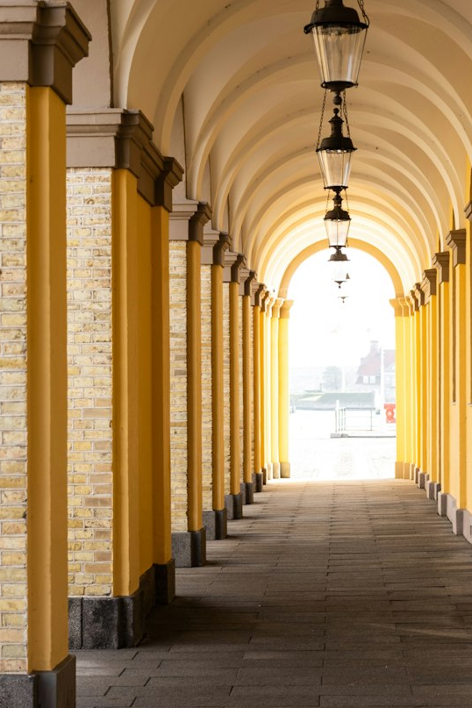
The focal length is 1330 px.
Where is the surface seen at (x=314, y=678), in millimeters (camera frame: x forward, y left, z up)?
(8101, -477, -1958)

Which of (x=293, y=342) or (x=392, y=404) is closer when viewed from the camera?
(x=392, y=404)

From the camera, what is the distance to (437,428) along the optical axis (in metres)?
21.6

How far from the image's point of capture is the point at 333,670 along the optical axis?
833 centimetres

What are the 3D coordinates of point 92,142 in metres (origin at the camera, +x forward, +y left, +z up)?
(9.38, 1.01, 1.49)

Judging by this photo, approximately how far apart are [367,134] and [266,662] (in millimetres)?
13323

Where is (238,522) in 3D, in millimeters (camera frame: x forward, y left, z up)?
(19073, -36, -2396)

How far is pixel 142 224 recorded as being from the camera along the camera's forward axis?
1073cm

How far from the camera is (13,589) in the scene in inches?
263

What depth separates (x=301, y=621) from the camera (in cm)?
1022

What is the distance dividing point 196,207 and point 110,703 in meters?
6.90

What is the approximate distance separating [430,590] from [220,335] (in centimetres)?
600

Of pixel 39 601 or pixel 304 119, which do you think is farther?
pixel 304 119

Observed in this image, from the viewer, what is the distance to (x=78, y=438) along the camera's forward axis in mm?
9232

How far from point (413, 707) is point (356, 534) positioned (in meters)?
9.53

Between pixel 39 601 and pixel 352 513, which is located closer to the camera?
pixel 39 601

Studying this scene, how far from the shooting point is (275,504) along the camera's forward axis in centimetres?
2235

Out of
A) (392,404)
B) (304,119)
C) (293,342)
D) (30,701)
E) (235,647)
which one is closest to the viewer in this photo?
(30,701)

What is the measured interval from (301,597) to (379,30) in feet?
20.0

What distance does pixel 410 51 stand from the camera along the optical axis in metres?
14.1

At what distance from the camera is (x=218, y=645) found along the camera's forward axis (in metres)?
9.27

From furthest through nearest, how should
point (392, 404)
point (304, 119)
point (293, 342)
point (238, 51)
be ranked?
1. point (293, 342)
2. point (392, 404)
3. point (304, 119)
4. point (238, 51)

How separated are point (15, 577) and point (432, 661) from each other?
313cm
